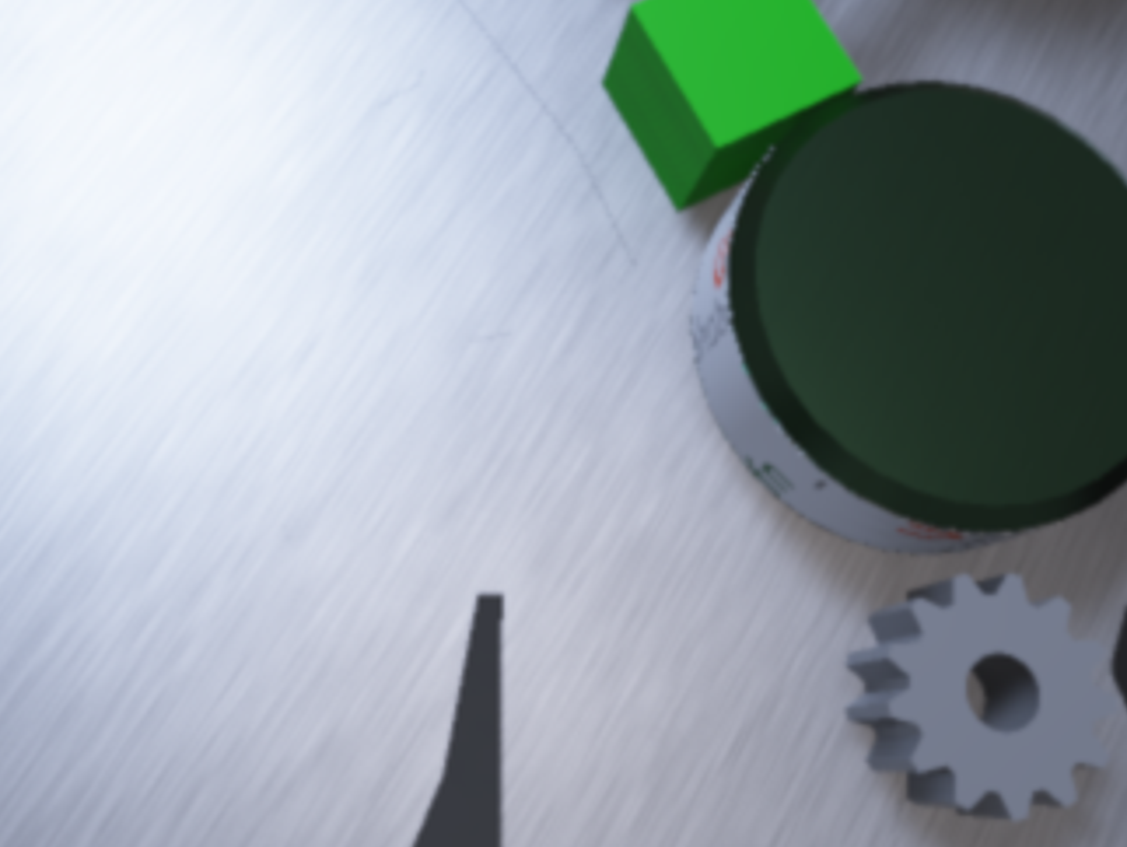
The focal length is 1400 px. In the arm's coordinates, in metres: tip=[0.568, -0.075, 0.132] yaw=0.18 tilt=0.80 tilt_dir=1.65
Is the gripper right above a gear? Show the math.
Gear: at (1013, 684)
Going straight down, the gripper lands at: (587, 690)
Gap right in the picture ≈ 0.074 m
Gap up in the picture ≈ 0.002 m
Picture right, in the arm's axes = (cos(yaw), sin(yaw)) = (cos(0.18), sin(0.18)) = (0.984, 0.179)
Picture up, in the arm's axes = (-sin(yaw), cos(yaw)) = (-0.179, 0.984)
Move = gap right × picture right + gap up × picture up = 0.074 × (0.984, 0.179) + 0.002 × (-0.179, 0.984) = (0.072, 0.015) m
Target = tip + move = (0.568, -0.075) + (0.072, 0.015) = (0.640, -0.060) m
Length of the move = √(0.072² + 0.015²) = 0.074 m
Lined up (within 0.02 m)? 0.074 ≥ 0.02, so no
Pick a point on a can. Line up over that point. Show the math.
Can: at (939, 320)
Going straight down, the gripper lands at: (587, 690)
Gap right in the picture ≈ 0.056 m
Gap up in the picture ≈ 0.062 m
Picture right, in the arm's axes = (cos(yaw), sin(yaw)) = (cos(0.18), sin(0.18)) = (0.984, 0.179)
Picture up, in the arm's axes = (-sin(yaw), cos(yaw)) = (-0.179, 0.984)
Move = gap right × picture right + gap up × picture up = 0.056 × (0.984, 0.179) + 0.062 × (-0.179, 0.984) = (0.044, 0.071) m
Target = tip + move = (0.568, -0.075) + (0.044, 0.071) = (0.612, -0.004) m
Length of the move = √(0.044² + 0.071²) = 0.084 m
Lined up before the move (within 0.02 m)? 0.084 ≥ 0.02, so no
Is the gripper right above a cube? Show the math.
Cube: at (722, 71)
Going straight down, the gripper lands at: (587, 690)
Gap right in the picture ≈ 0.021 m
Gap up in the picture ≈ 0.109 m
Picture right, in the arm's axes = (cos(yaw), sin(yaw)) = (cos(0.18), sin(0.18)) = (0.984, 0.179)
Picture up, in the arm's axes = (-sin(yaw), cos(yaw)) = (-0.179, 0.984)
Move = gap right × picture right + gap up × picture up = 0.021 × (0.984, 0.179) + 0.109 × (-0.179, 0.984) = (0.001, 0.111) m
Target = tip + move = (0.568, -0.075) + (0.001, 0.111) = (0.569, 0.036) m
Length of the move = √(0.001² + 0.111²) = 0.111 m
Lined up (within 0.02 m)? 0.111 ≥ 0.02, so no
